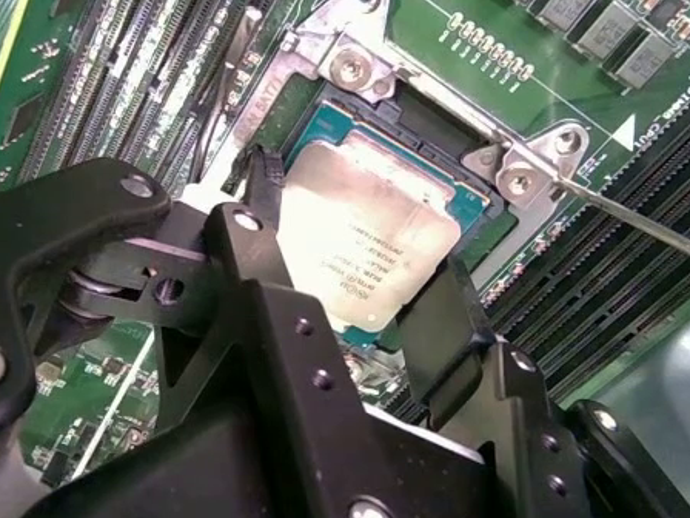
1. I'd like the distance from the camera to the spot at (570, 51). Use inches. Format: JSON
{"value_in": 5}
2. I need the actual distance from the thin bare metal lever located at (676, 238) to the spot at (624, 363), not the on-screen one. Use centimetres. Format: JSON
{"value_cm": 8}
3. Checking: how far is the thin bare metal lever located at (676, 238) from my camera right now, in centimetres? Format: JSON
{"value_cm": 10}
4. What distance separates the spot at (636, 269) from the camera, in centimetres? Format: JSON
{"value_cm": 16}
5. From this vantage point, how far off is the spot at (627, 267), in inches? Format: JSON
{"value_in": 6}
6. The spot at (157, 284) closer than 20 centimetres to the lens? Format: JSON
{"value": true}
